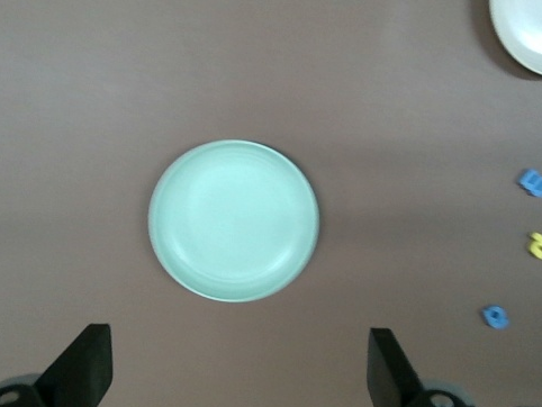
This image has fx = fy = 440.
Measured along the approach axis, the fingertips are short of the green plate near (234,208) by 38 cm.
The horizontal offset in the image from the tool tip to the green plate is 3 cm to the left.
